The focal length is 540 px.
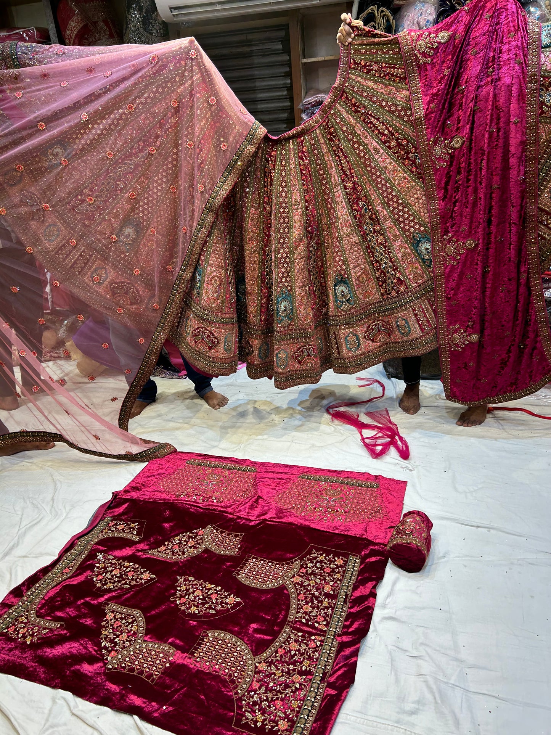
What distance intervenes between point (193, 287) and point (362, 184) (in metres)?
0.79

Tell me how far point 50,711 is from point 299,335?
150cm

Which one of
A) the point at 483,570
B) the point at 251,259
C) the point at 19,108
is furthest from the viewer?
the point at 251,259

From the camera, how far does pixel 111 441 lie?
87.3 inches

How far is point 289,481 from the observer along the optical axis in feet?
6.70

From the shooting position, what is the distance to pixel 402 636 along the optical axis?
1.40 m

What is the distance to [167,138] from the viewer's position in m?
2.07

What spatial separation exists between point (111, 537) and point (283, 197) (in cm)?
142

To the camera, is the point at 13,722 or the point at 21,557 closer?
the point at 13,722

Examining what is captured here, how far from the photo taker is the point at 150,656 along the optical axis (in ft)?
4.52

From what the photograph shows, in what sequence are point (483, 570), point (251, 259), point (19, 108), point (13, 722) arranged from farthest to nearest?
point (251, 259) > point (19, 108) > point (483, 570) > point (13, 722)

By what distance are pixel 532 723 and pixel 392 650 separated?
33 centimetres

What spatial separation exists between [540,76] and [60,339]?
1977 millimetres

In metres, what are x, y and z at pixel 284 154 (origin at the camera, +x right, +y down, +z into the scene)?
(0.03, -0.85, 2.15)

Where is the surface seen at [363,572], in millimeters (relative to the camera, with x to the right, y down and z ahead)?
(259, 601, 1590)

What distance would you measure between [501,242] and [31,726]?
2052 mm

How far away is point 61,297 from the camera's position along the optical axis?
2.06 metres

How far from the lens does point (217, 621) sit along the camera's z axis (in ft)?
4.81

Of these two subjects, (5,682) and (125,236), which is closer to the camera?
(5,682)

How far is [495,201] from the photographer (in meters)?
1.97

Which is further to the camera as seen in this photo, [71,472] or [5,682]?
[71,472]

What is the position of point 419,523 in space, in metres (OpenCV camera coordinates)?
(0.44, 0.48, 1.65)

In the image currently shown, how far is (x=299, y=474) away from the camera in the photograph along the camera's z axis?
2082 mm
